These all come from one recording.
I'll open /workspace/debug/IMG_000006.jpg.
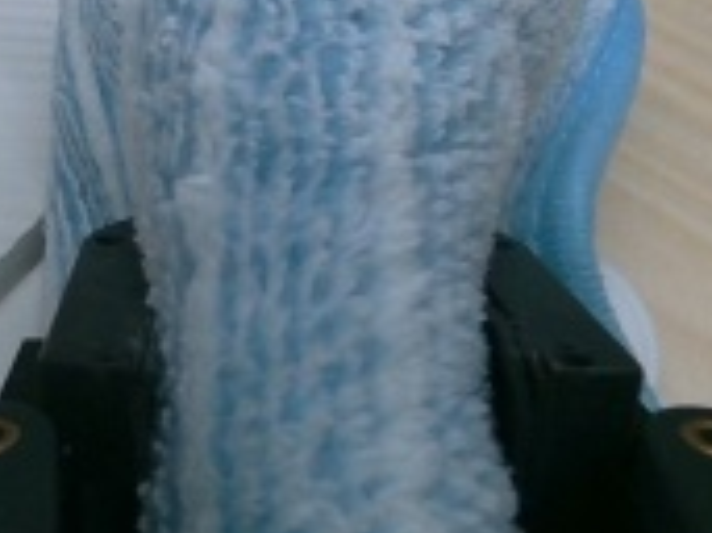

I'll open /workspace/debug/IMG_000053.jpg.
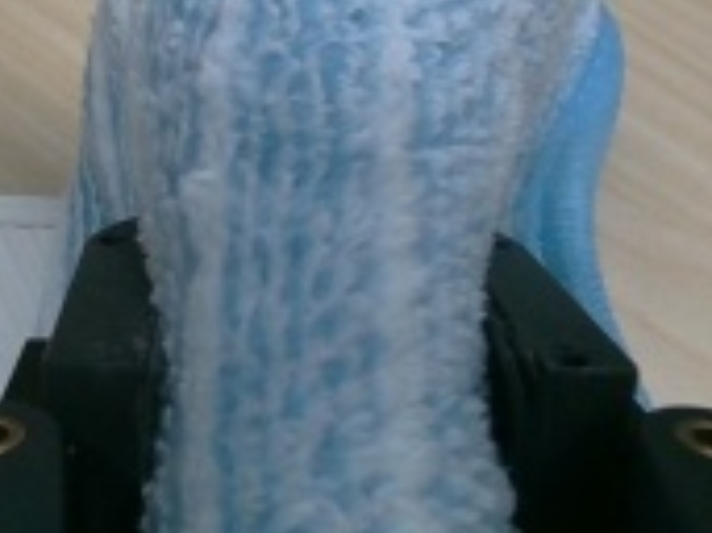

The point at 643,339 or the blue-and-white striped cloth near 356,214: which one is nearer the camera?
The blue-and-white striped cloth near 356,214
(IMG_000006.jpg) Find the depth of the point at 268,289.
73 mm
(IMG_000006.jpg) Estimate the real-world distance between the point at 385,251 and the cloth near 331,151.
9 mm
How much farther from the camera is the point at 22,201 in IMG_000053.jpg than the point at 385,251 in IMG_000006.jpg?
67 mm
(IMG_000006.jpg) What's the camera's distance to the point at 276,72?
76 mm
